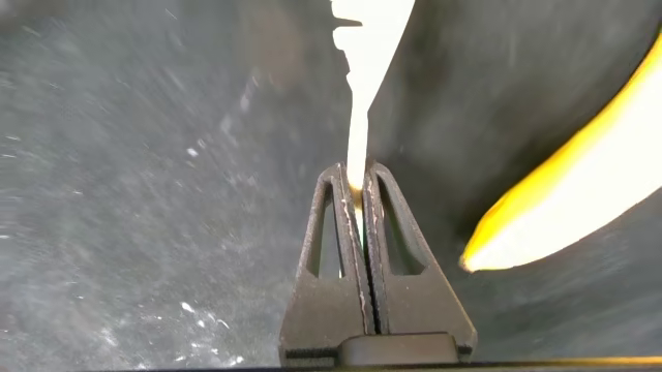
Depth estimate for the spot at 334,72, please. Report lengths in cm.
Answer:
It's 15.2 centimetres away.
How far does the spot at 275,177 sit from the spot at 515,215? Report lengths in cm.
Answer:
Around 11.6 centimetres.
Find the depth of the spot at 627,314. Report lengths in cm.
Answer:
Looks like 19.1 centimetres.
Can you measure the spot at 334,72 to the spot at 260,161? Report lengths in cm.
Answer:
My estimate is 5.7 centimetres.
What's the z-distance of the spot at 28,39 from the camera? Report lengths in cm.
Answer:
The spot at 28,39 sits about 15.3 centimetres away.
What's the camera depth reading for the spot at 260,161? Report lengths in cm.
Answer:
Depth: 16.9 centimetres.
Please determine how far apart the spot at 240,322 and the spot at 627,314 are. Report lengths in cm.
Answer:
Around 22.8 centimetres, point to point.
